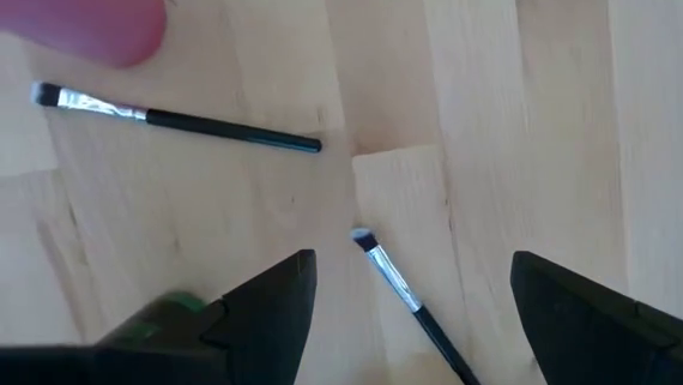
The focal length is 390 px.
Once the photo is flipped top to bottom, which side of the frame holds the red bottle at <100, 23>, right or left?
left
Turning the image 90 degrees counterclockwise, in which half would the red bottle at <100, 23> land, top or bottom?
bottom
